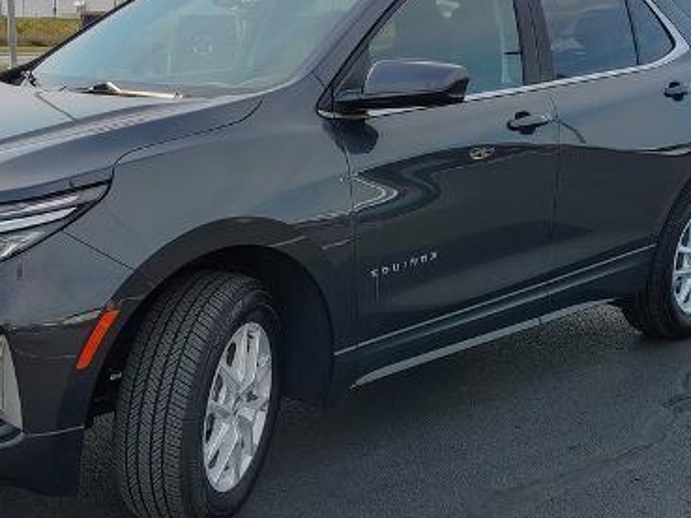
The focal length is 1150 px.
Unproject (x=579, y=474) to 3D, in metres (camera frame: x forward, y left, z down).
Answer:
(4.10, -0.82, 0.76)

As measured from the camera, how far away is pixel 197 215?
317cm

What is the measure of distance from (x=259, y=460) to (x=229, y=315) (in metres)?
0.59

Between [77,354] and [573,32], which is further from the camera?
[573,32]

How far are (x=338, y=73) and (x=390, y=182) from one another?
39 centimetres

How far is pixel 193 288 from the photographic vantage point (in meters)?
3.29

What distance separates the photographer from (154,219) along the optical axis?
306cm

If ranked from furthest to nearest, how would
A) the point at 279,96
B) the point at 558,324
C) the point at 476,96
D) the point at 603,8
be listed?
1. the point at 558,324
2. the point at 603,8
3. the point at 476,96
4. the point at 279,96

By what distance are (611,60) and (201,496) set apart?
2806 mm

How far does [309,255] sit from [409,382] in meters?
1.64

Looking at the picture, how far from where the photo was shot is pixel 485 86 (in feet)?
14.2

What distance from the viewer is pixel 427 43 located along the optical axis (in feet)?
13.6

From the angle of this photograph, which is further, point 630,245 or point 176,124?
point 630,245

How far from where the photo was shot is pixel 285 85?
3.62m

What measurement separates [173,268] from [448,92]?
3.65ft

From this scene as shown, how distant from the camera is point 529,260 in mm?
4500

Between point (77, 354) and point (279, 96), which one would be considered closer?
point (77, 354)

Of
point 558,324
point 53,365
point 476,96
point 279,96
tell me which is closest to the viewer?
point 53,365

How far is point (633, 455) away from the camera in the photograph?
4.30 meters

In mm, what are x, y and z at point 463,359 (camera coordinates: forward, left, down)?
(5378, -544, 469)

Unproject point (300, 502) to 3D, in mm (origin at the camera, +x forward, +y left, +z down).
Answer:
(3748, 147, 797)

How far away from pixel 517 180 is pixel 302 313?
1.14m

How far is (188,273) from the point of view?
331 centimetres
